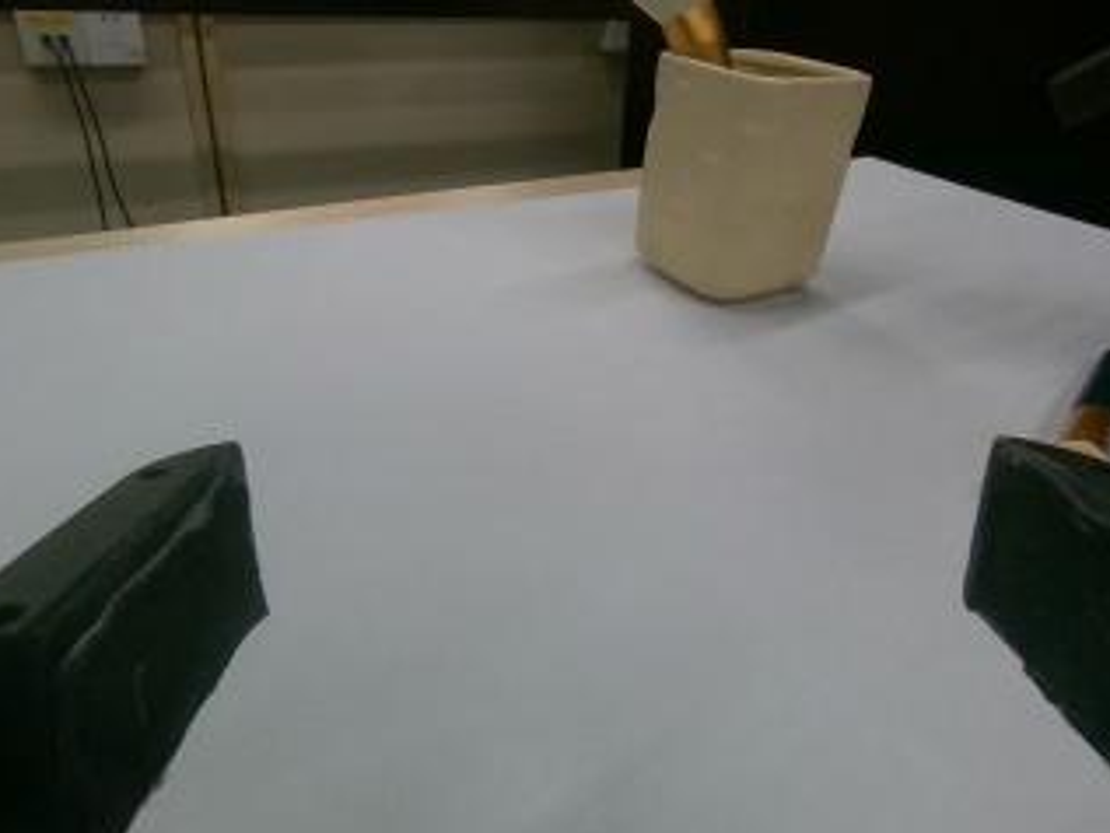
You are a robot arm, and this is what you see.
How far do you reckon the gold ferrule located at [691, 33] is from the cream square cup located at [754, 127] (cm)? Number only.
6.2
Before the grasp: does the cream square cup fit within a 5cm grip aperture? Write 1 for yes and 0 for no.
0
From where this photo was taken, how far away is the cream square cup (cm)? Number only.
33.7
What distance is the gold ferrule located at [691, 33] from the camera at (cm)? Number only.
35.8
